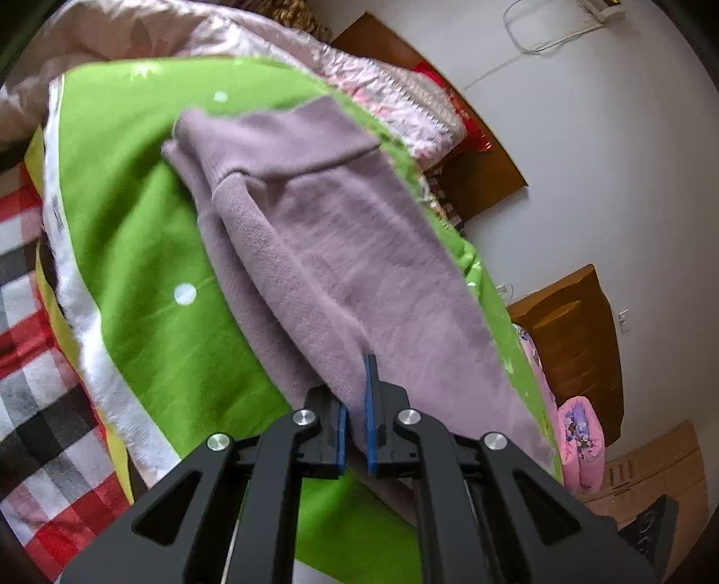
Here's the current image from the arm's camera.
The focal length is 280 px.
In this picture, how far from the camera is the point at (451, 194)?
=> 144.7 centimetres
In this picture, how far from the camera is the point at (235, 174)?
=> 10.5 centimetres
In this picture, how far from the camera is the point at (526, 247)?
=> 140.4 centimetres
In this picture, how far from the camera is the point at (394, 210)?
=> 19.1 centimetres
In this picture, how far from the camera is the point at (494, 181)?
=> 131.0 centimetres
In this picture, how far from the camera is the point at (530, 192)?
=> 127.0 centimetres
